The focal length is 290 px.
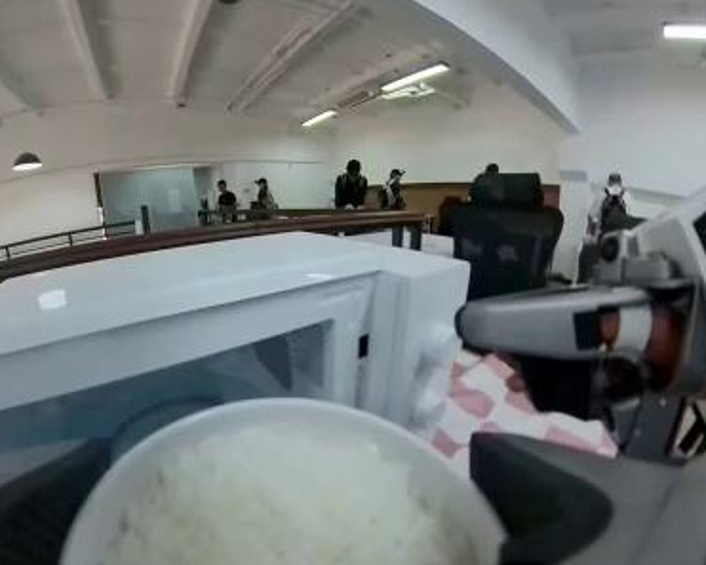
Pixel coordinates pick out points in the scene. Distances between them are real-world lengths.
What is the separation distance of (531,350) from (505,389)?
413 millimetres

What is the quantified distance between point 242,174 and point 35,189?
3.840 m

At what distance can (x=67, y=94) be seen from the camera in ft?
8.731

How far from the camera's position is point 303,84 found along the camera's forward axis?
4.560m

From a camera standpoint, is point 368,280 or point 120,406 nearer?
point 368,280

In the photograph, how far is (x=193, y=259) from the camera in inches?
9.91

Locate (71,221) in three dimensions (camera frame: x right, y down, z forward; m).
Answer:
(-4.710, -1.154, 3.418)

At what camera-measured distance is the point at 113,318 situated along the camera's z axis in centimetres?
11.6

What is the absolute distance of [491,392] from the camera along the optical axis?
0.474 meters

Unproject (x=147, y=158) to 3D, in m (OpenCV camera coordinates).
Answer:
(-3.550, -2.311, 4.093)

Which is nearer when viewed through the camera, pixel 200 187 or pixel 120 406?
pixel 120 406

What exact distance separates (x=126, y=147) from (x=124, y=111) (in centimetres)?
67.8

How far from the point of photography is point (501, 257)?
1.292 metres

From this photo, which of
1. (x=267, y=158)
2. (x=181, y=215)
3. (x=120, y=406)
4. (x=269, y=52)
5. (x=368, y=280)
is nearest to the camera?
(x=368, y=280)

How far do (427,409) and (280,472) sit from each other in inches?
9.02

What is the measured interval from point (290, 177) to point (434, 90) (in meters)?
3.179

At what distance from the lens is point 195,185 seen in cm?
467.2

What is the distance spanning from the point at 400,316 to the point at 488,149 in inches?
204.62

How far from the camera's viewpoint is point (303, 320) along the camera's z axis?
0.197m

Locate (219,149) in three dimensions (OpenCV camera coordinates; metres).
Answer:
(-2.452, -2.621, 4.861)

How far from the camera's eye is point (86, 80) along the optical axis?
2582 millimetres

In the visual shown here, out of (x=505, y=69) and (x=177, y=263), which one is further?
(x=505, y=69)

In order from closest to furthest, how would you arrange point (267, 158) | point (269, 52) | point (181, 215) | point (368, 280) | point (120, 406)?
1. point (368, 280)
2. point (120, 406)
3. point (269, 52)
4. point (181, 215)
5. point (267, 158)
